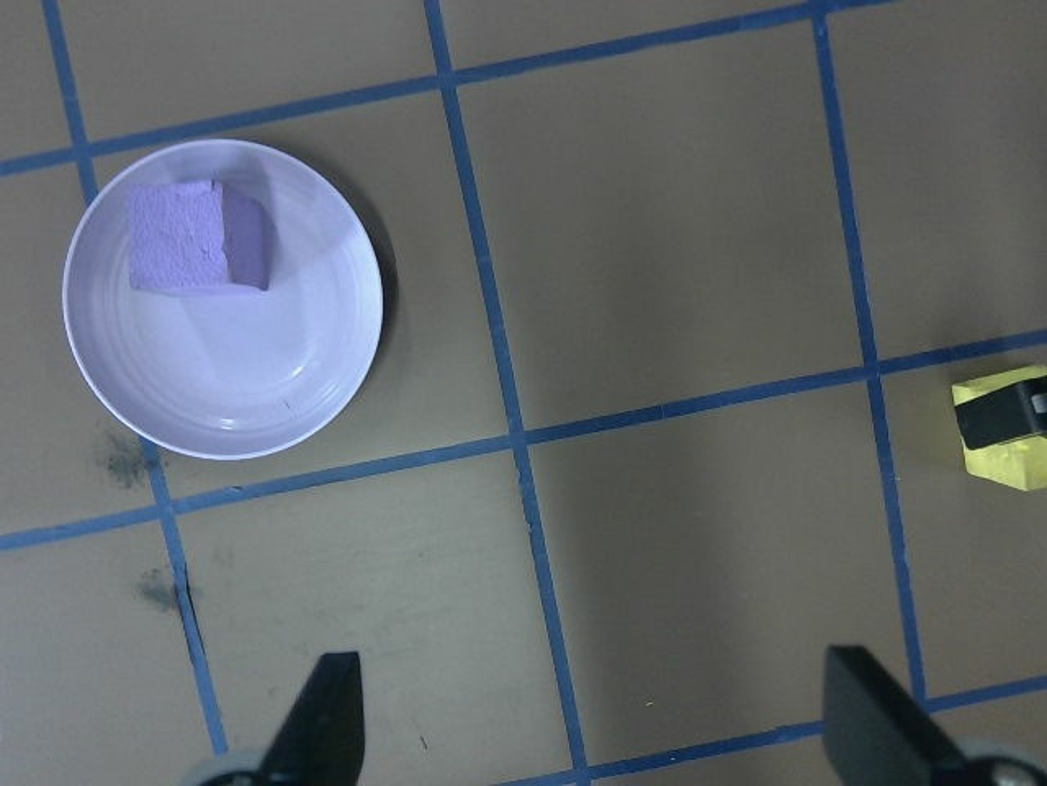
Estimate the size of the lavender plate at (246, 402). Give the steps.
Physical size ≈ 19.8 cm
Edges: (181, 145), (264, 455)
Size in the image = √((264 - 181)² + (455 - 145)²) = 321 px
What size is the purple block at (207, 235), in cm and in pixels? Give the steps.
Physical size ≈ 8.1 cm
Edges: (131, 235), (269, 235)
Size in the image = 269 - 131 = 138 px
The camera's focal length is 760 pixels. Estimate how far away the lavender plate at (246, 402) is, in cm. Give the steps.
Depth = focal length · physical size / size in the image = 760 · 19.8 / 321 = 46.9 cm
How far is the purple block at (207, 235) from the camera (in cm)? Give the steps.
Depth = focal length · physical size / size in the image = 760 · 8.1 / 138 = 44.6 cm
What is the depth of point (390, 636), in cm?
51.3
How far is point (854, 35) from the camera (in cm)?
48.7
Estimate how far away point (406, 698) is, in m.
0.516
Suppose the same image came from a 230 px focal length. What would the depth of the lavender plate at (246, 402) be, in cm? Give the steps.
Depth = focal length · physical size / size in the image = 230 · 19.8 / 321 = 14.2 cm
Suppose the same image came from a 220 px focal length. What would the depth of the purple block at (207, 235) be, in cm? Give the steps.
Depth = focal length · physical size / size in the image = 220 · 8.1 / 138 = 12.9 cm
